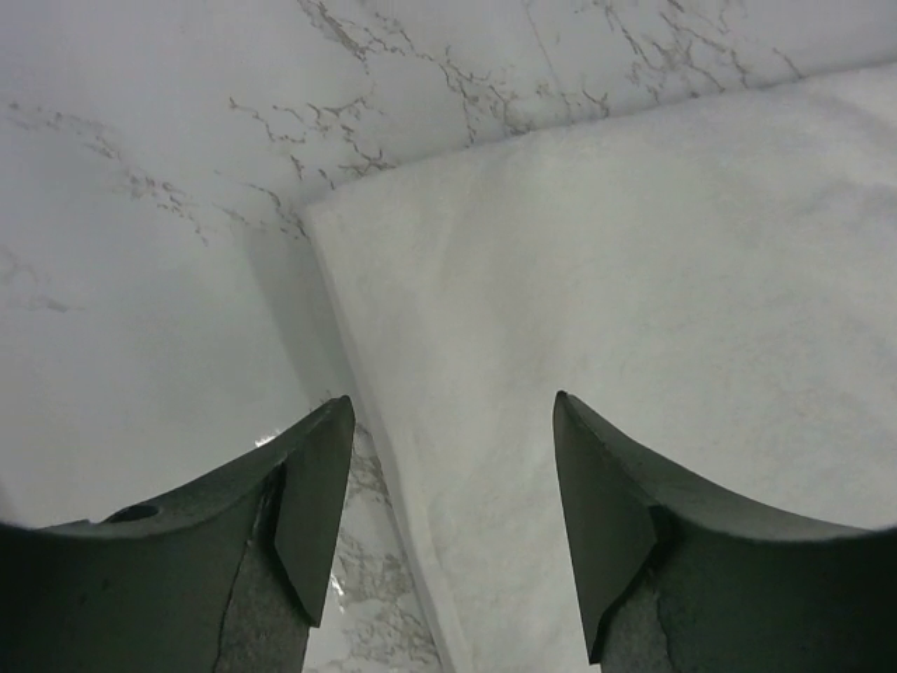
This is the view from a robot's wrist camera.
With the gripper as reference, the white towel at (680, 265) sits to the right.
Along where the gripper points, the separation between its tips and the white towel is 0.099 m.
